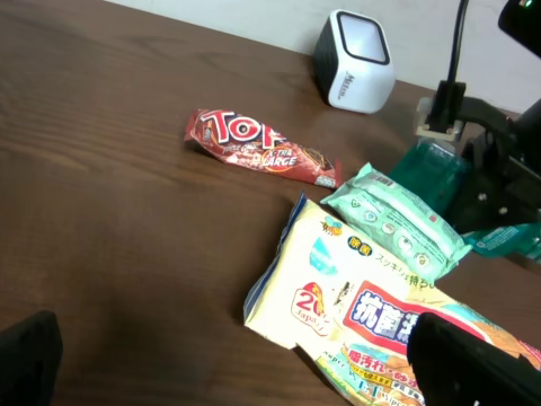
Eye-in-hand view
Taking the bottle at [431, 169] as reference, does the red wrapper lie to the right or left of it in the picture?
=> Left
Is the red wrapper narrow enough to fit in the gripper, which opens to 5.2 centimetres?
=> Yes
Answer right or left: where is the red wrapper relative to the pale green packet in the photo?
=> Left
If the pale green packet were slid to the red wrapper, which way would it move in the image, down or up?
=> Up
